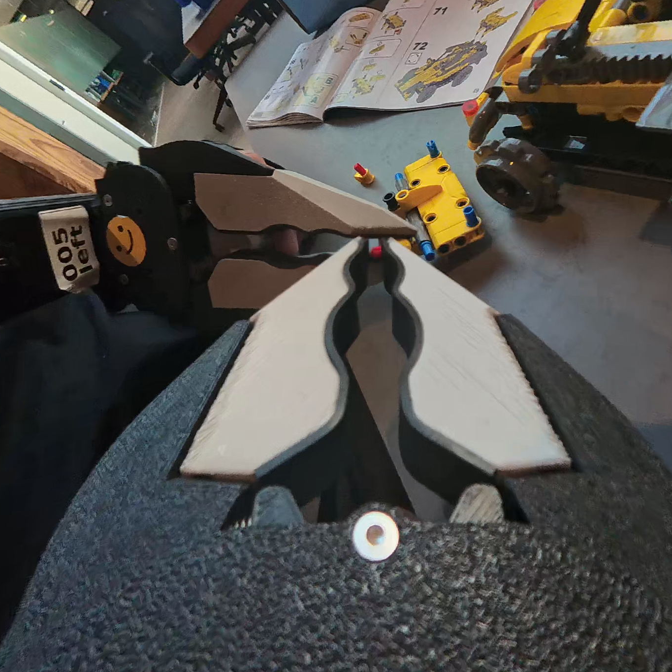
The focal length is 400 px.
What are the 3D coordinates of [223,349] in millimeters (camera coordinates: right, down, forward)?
(-24, 2, 91)

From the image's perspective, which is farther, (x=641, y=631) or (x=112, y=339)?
(x=112, y=339)

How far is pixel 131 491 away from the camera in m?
0.068

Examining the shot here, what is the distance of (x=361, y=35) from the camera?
0.346m

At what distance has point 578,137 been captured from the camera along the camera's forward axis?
0.135 m

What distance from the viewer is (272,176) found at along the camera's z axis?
162mm

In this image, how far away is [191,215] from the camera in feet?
0.617

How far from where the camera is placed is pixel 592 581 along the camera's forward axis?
49 mm

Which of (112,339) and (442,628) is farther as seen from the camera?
(112,339)

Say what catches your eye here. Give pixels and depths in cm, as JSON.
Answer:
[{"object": "grey table", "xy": [623, 347], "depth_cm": 12.5}]

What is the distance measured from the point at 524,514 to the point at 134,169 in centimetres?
20.3

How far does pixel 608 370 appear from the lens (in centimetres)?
12.7

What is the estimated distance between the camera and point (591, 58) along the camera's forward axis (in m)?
0.106

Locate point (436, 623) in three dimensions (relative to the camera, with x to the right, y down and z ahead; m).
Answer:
(0.012, 0.031, 0.048)

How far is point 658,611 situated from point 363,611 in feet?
0.111

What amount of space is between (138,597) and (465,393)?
0.057 meters

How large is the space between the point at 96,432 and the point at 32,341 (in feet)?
0.275
